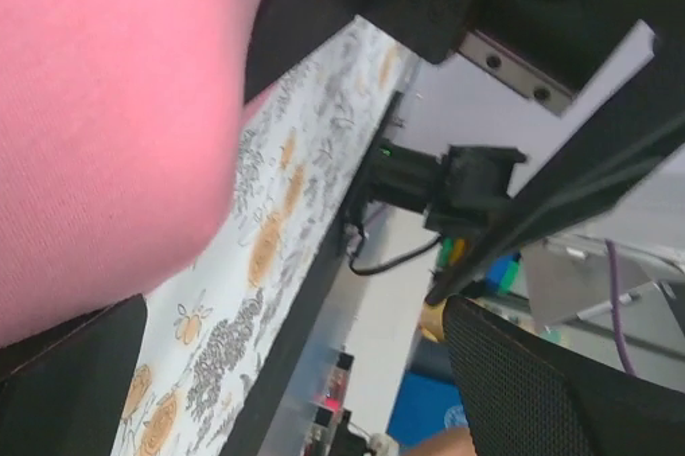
Only counting the approach direction, the fabric at [217, 315] is forward of the fingertip plane by 1.8 in.
From the end effector fingertips to the pink cloth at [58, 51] it is 3.5 in.
For the fingers to line up with the fabric at [217, 315], the hand should shift 1.3 in left.
